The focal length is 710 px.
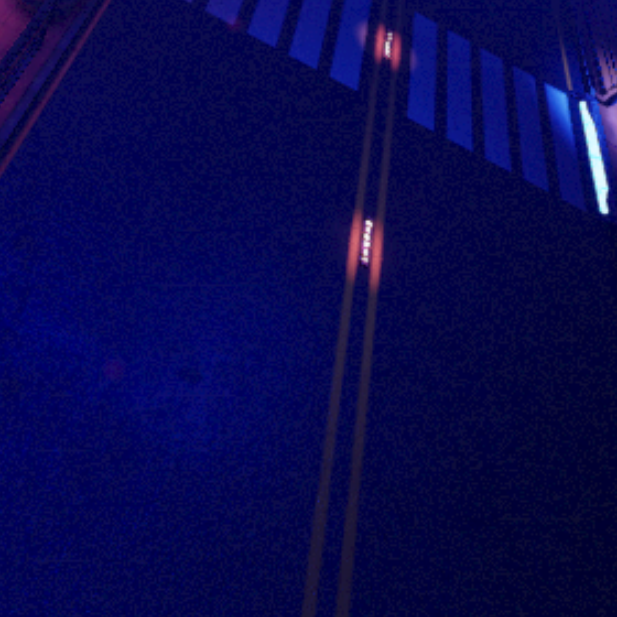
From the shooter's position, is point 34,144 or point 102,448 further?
point 34,144

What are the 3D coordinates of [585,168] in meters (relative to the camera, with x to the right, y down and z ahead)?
(6.85, -3.73, 19.06)

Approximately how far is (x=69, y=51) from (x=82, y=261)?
445 centimetres

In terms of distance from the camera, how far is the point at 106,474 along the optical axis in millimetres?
9274

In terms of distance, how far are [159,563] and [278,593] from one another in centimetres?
164

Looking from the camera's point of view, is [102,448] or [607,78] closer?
[102,448]

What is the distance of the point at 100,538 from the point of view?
8.93 m

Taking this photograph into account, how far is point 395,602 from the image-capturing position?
10.8 meters

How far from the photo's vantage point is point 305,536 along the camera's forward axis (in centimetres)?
1045

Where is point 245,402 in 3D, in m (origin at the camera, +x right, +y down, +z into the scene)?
(-1.00, 1.30, 10.83)

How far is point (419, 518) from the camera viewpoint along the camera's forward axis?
11.6m

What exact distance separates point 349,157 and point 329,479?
6.60 metres

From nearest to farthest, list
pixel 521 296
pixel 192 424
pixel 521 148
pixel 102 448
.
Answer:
pixel 102 448
pixel 192 424
pixel 521 296
pixel 521 148

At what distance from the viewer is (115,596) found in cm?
878

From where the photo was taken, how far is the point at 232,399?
35.2 feet

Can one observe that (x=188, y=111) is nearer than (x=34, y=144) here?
No

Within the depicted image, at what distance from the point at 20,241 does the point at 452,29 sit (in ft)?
46.8

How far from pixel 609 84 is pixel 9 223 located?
1858 centimetres

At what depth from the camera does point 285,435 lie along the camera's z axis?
10953mm

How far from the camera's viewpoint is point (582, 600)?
12.5 meters

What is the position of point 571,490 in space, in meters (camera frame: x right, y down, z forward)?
(4.18, 2.81, 13.49)

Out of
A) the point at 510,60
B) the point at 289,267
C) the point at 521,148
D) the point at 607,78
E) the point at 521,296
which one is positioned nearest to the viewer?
the point at 289,267

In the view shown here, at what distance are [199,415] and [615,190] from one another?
43.4ft
